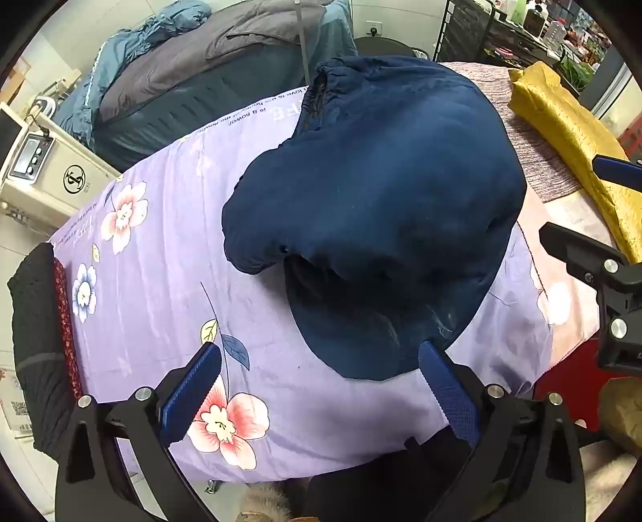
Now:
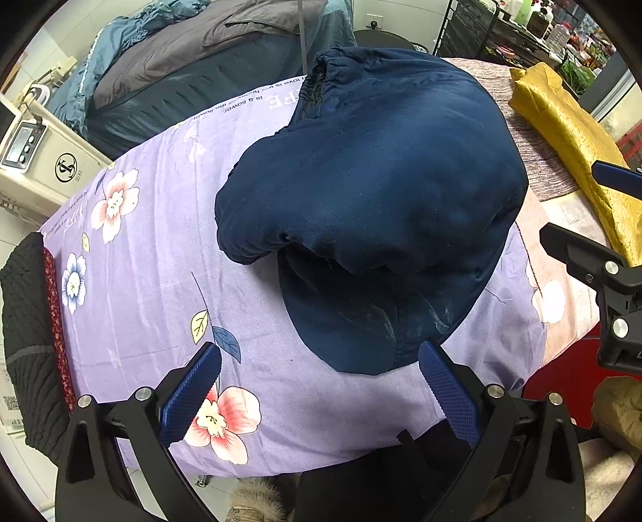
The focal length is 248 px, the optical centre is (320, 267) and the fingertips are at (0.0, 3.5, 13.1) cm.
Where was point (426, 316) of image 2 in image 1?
[430, 322]
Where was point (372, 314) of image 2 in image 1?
[375, 321]
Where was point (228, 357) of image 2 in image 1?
[236, 364]
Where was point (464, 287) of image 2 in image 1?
[466, 292]
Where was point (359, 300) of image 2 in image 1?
[362, 307]
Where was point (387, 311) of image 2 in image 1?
[390, 318]
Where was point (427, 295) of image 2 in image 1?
[429, 301]
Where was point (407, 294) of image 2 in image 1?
[409, 301]
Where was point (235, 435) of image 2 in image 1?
[243, 440]
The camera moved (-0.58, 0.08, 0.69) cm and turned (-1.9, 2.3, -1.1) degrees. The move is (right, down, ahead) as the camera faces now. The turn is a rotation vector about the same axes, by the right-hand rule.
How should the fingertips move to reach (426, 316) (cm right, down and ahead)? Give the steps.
In image 1: (430, 322)
Lens distortion: small
With the camera's turn undone = (430, 322) rotated by (1.9, -2.3, 1.1) degrees = (417, 315)
Disparity in x = 417 - 426 = -9 px, too small to triangulate
Depth ~ 22.8 cm
Right of the camera ~ 10.6 cm
Down from the camera ~ 4.8 cm
From the fingertips = (right, down, depth) - fingertips = (10.6, 4.8, 22.8) - (0.0, 3.5, 13.1) = (10.6, 1.3, 9.7) cm
Would the fingertips close on that exact spot? no
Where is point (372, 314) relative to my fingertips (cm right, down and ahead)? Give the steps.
In image 1: (375, 321)
Lens distortion: small
With the camera's turn undone = (375, 321) rotated by (1.9, -2.3, 1.1) degrees = (363, 313)
Disparity in x = 363 - 372 = -9 px, too small to triangulate
Depth ~ 24.0 cm
Right of the camera = (x - centre x) * depth / focal length = (372 - 320) * 24.0 / 248 = 5.0 cm
Down from the camera = (y - centre y) * depth / focal length = (314 - 267) * 24.0 / 248 = 4.5 cm
From the fingertips = (right, down, depth) - fingertips = (5.0, 4.5, 24.0) - (0.0, 3.5, 13.1) = (5.0, 1.0, 10.9) cm
Would the fingertips close on that exact spot? no
